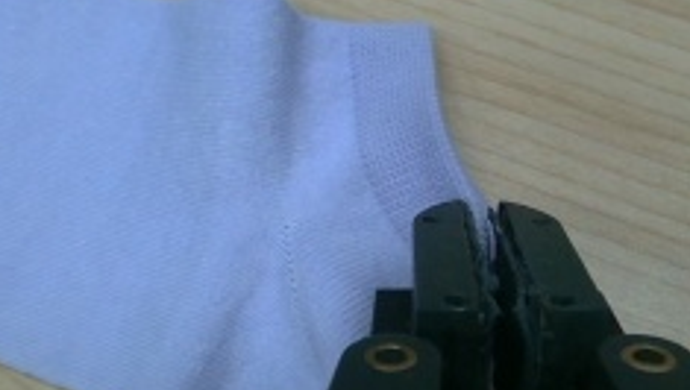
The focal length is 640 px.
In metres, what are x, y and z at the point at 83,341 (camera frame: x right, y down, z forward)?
(-0.045, 0.026, 0.117)

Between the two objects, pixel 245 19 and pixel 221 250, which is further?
pixel 245 19

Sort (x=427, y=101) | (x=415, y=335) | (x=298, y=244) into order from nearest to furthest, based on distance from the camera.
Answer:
1. (x=415, y=335)
2. (x=298, y=244)
3. (x=427, y=101)

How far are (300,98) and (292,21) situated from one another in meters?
0.033

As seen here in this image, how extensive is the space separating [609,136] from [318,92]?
56mm

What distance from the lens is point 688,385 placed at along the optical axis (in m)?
0.060

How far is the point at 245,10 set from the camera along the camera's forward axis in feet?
0.429

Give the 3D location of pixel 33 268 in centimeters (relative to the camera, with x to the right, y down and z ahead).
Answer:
(-5.7, 1.4, 12.6)

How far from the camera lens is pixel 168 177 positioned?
12.1 cm

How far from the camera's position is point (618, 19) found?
12.9 centimetres

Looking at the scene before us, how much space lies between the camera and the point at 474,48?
13.2 centimetres

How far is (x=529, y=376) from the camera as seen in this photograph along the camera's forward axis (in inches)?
2.81

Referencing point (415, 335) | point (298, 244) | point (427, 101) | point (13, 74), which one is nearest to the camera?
point (415, 335)

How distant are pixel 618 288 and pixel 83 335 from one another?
94 mm

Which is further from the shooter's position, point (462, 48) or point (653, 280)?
point (462, 48)

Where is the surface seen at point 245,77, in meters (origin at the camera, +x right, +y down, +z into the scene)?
(-0.016, -0.020, 0.110)

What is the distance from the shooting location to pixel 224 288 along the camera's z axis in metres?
0.095

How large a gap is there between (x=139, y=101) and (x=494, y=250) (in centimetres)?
8.5

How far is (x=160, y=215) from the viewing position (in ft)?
0.355

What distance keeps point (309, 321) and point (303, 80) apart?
0.045 meters

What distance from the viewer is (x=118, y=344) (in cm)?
11.7

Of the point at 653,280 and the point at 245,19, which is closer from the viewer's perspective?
the point at 653,280

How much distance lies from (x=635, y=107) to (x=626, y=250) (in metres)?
0.030
